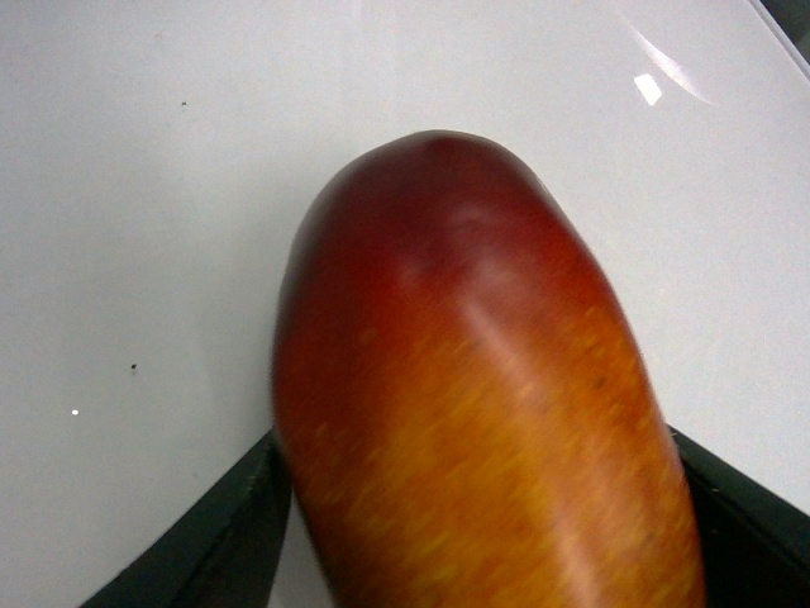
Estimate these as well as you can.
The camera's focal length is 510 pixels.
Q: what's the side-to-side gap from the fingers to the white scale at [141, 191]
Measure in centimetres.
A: left: 7.4
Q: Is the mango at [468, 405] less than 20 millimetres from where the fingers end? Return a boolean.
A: False
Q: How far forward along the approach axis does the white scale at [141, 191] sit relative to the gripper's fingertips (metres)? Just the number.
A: 0.045
